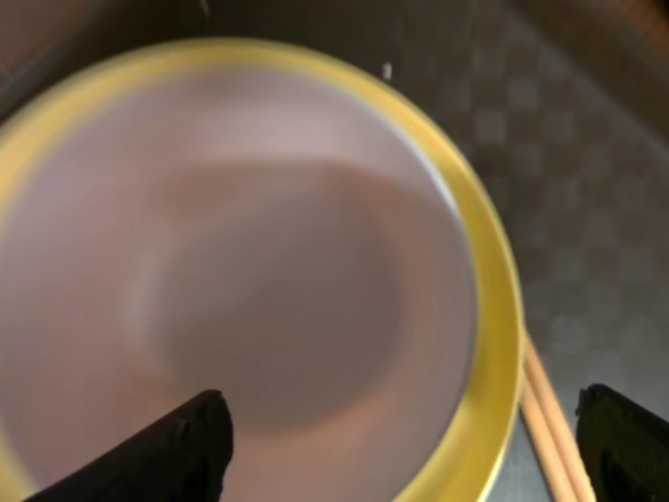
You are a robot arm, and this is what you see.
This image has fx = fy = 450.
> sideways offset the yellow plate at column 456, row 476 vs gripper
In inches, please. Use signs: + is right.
0.7
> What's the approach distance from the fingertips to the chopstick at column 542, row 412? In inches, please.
1.6
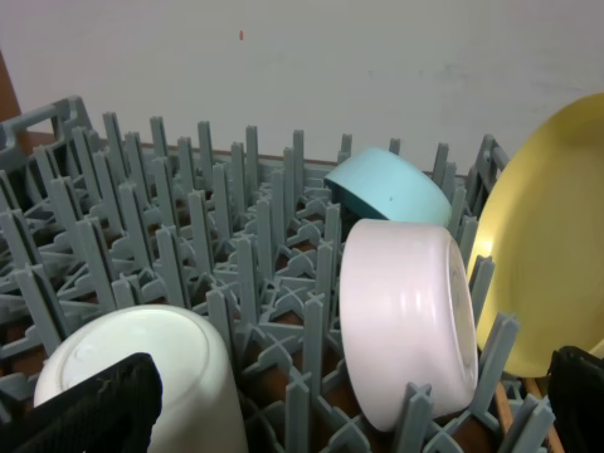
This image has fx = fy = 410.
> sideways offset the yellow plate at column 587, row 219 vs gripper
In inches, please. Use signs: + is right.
5.9
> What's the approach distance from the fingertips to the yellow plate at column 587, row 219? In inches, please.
6.5
